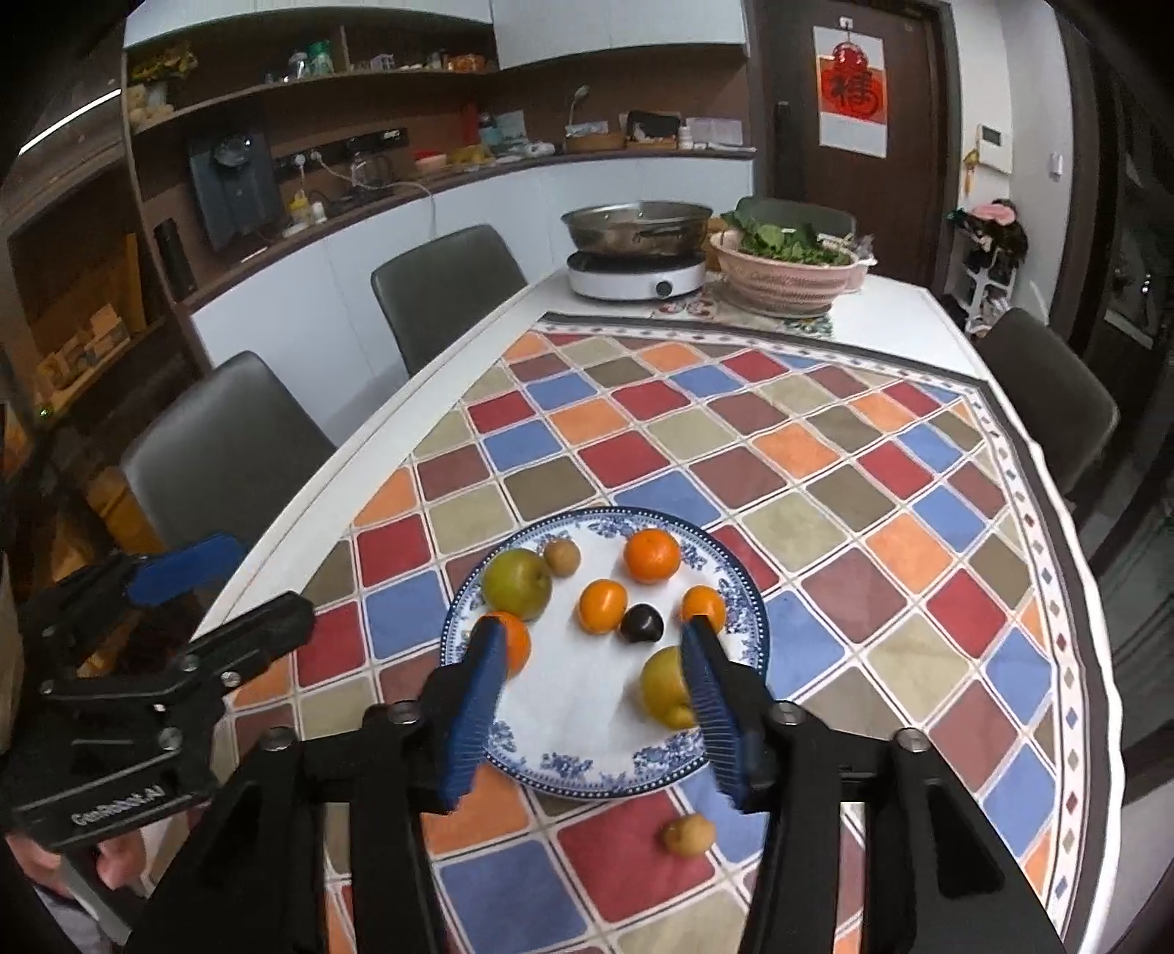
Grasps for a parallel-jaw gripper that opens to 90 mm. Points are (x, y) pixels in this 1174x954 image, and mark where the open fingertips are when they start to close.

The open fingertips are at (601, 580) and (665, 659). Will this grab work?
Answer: Yes

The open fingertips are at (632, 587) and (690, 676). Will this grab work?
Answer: No

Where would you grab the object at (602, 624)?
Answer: [[599, 649], [632, 595]]

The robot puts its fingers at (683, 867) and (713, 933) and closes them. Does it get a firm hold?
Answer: No

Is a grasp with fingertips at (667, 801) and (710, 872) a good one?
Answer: Yes

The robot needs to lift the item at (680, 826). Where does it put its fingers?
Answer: [[675, 801], [702, 871]]

